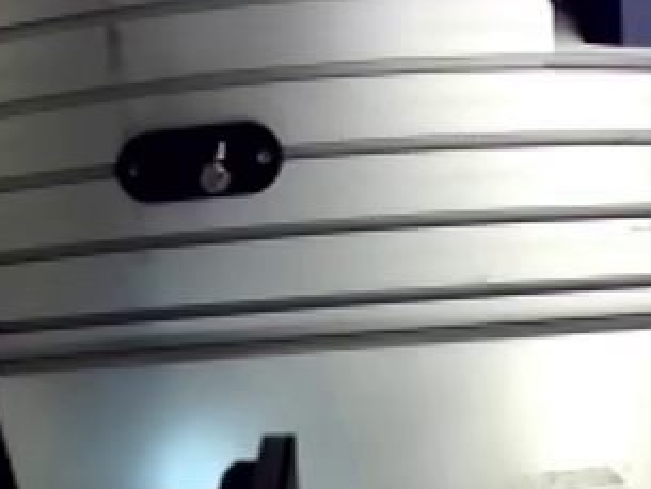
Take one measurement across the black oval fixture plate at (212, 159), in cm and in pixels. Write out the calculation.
Actual size ≈ 10.6 cm
Edge pixels: (115, 169), (283, 155)
Size in the image = √((283 - 115)² + (169 - 155)²) = 169 px
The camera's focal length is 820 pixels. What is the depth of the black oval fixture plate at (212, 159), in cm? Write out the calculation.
Distance from the camera = focal length · actual size / size in the image = 820 · 10.6 / 169 = 51.4 cm
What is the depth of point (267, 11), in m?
0.47
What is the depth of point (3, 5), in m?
0.45
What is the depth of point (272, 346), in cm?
54.3
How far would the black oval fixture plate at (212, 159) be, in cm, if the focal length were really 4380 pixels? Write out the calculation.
Distance from the camera = focal length · actual size / size in the image = 4380 · 10.6 / 169 = 274.7 cm
